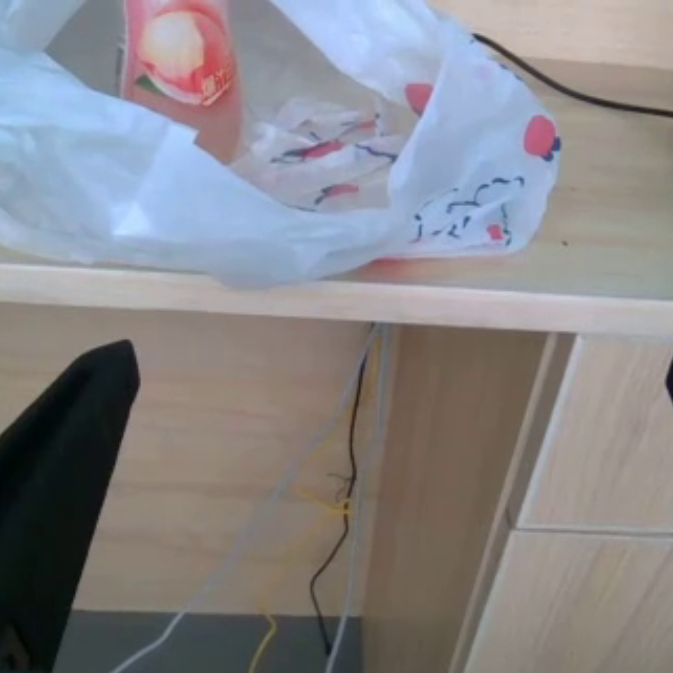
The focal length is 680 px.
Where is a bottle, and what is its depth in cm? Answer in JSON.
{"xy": [179, 63], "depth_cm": 34.6}
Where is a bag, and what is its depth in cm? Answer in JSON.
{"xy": [397, 166], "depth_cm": 33.5}
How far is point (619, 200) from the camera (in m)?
0.392
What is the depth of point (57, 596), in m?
0.094
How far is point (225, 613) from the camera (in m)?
1.174
